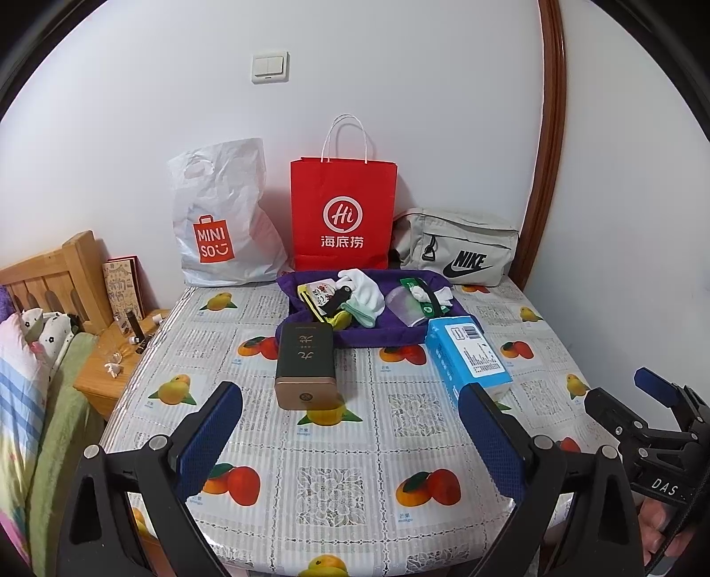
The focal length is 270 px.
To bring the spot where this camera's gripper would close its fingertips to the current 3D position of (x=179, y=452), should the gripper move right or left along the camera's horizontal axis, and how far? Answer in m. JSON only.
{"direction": "left", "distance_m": 0.051}

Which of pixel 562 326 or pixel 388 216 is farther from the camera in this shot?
pixel 562 326

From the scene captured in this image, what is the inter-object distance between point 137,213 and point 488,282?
1.04m

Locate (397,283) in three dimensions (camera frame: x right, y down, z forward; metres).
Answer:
(0.110, -0.058, 0.636)

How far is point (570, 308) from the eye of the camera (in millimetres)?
603

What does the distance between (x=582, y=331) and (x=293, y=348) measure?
74.7cm

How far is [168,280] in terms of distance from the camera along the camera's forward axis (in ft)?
2.44

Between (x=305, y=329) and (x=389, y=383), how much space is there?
0.508 ft

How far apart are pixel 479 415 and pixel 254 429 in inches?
12.55

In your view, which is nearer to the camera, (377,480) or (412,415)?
(377,480)

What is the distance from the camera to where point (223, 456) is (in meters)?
0.29

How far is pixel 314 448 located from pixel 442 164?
713 millimetres

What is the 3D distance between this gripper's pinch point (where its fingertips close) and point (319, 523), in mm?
233

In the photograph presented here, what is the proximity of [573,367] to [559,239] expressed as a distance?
41.4cm

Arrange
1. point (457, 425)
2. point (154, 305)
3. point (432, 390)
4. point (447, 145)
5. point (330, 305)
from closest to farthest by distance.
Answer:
1. point (457, 425)
2. point (432, 390)
3. point (330, 305)
4. point (447, 145)
5. point (154, 305)

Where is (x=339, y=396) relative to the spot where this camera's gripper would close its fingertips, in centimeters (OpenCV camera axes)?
(-1.7, 9.5, 25.8)

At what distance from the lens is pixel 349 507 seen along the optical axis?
10.00 inches

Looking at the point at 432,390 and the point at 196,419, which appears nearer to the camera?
the point at 196,419

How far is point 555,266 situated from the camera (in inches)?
25.96

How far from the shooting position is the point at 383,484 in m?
0.28

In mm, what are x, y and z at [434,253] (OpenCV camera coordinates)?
(203, -134, 630)

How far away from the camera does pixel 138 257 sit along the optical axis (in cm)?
68.0

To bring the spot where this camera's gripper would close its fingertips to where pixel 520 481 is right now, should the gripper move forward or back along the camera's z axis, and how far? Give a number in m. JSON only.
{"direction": "back", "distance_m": 0.073}

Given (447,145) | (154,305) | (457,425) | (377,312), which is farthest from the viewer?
(154,305)

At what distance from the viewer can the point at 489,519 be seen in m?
0.23

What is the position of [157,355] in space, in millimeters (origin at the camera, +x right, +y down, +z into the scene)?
(-354, 87, 405)

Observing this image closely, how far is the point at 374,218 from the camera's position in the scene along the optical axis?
584mm
